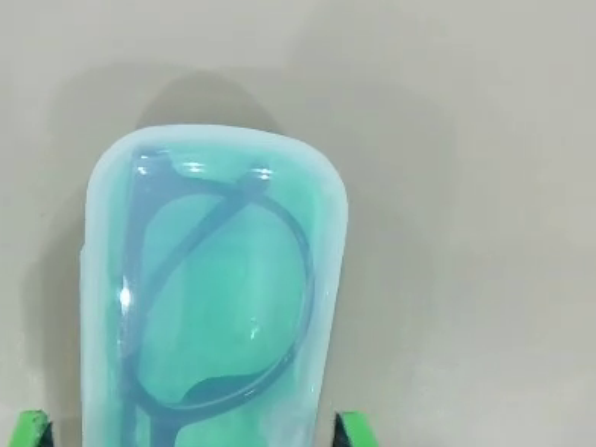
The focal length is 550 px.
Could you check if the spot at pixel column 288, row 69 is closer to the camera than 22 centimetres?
yep
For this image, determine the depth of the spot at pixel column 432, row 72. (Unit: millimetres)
Depth: 151 millimetres.
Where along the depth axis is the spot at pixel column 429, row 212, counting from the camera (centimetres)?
15.8 centimetres or so.
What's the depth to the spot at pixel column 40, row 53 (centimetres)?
Close to 13.1 centimetres.
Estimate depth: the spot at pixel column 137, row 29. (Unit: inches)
Its depth is about 5.3 inches.
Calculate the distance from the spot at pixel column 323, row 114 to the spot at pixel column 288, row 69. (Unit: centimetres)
About 1.5 centimetres apart.
